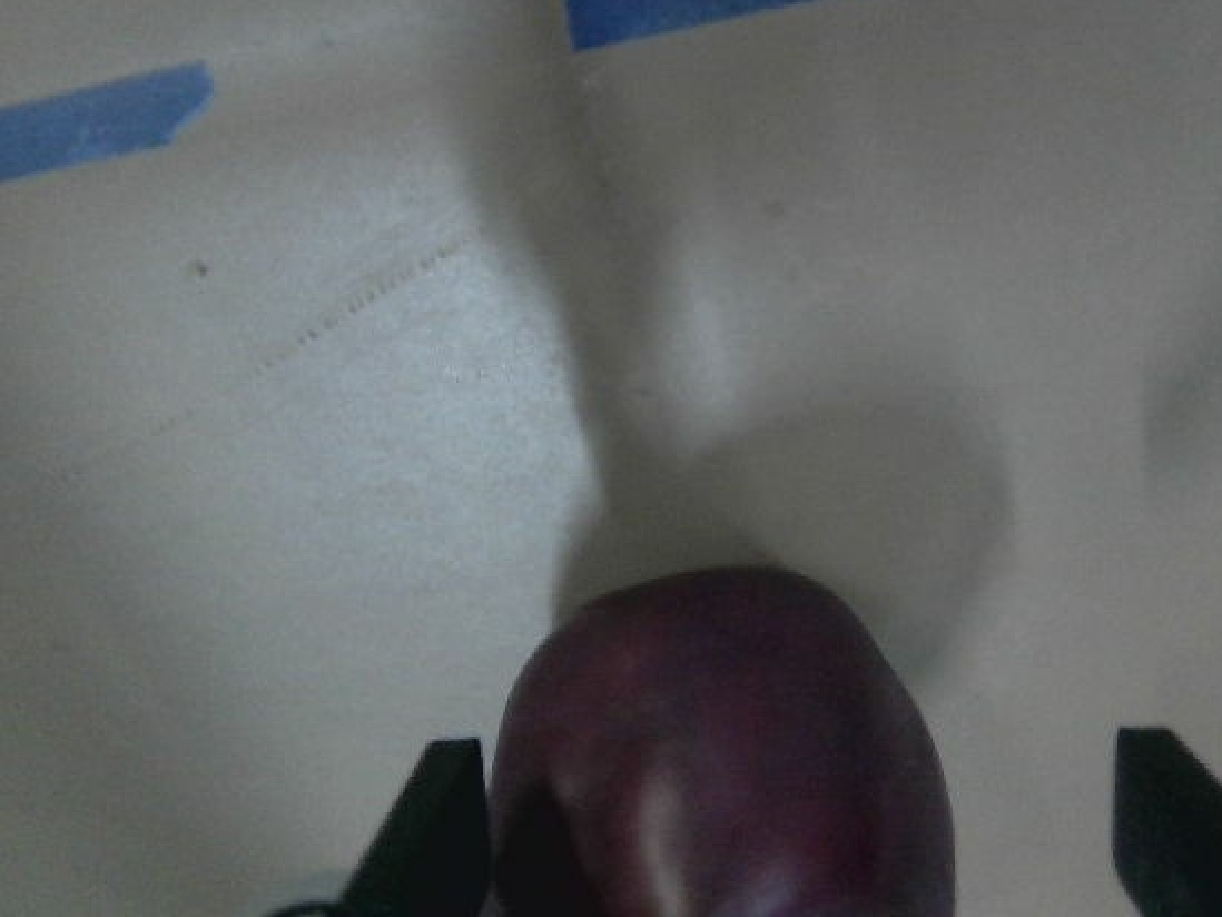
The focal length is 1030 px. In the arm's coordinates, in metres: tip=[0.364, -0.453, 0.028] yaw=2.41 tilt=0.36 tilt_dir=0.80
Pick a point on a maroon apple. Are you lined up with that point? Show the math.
Maroon apple: at (715, 751)
Where the gripper would land: (784, 615)
Error right in the image ≈ -0.013 m
Error up in the image ≈ 0.016 m, ignoring height (the point only appears below the landing spot because of the viewpoint)
Image right, in the arm's axes = (cos(yaw), sin(yaw)) = (cos(2.41), sin(2.41)) = (-0.744, 0.668)
Image up, in the arm's axes = (-sin(yaw), cos(yaw)) = (-0.668, -0.744)
Move = error right · image right + error up · image up = -0.013 · (-0.744, 0.668) + 0.016 · (-0.668, -0.744) = (-0.001, -0.021) m
New position = tip + move = (0.364, -0.453) + (-0.001, -0.021) = (0.363, -0.474) m
Distance to move = √((-0.001)² + (-0.021)²) = 0.021 m
Lined up (within 0.02 m)? 0.021 ≥ 0.02, so no
